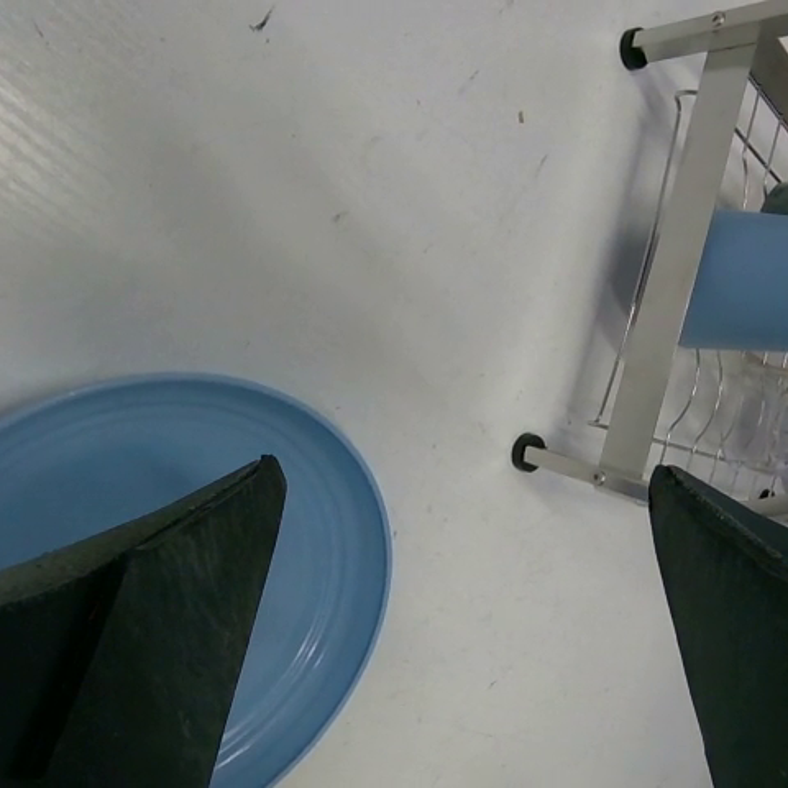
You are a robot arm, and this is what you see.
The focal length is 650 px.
Q1. Suppose the blue plate at (x=107, y=452) gets flicked horizontally so it crosses the whole picture before leaving. Does it go right or left? Return JSON.
A1. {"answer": "right"}

Q2. Would nudging the blue cup a little to the right in the camera's view make the gap between the blue cup and the gripper smaller or larger? Return JSON.
A2. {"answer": "larger"}

